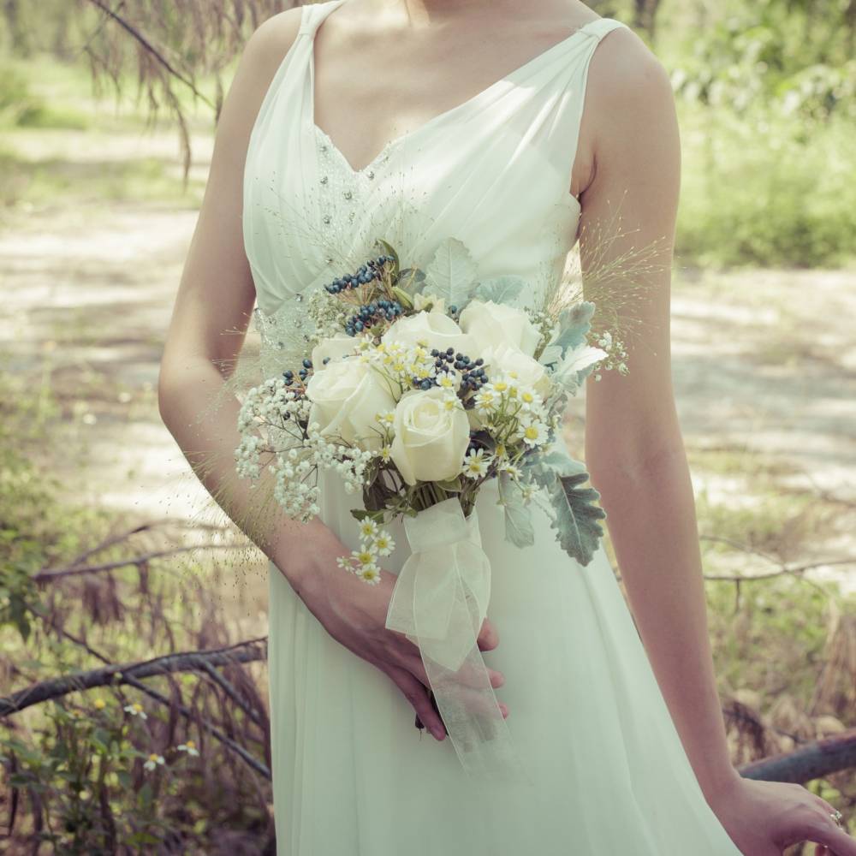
Tell me how far into the scene the bouquet stem wrap sits, measured from the camera. About 1.19 metres
How distant is the point at <421, 345> from the bouquet stem wrap at <453, 635>? About 0.19 metres
How far from the bridal bouquet at <432, 448> is the point at <617, 478>? About 0.27 metres
I'd like to know which is nearer the camera: the point at <437, 14> or the bridal bouquet. The bridal bouquet
Quick sanity check: the point at <336, 189> more than 0.62 metres out from the camera? Yes or no? Yes
